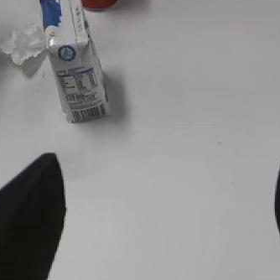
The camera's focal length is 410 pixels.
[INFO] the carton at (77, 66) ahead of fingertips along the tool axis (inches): 8.6
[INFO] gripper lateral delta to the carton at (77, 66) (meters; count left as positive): 0.074
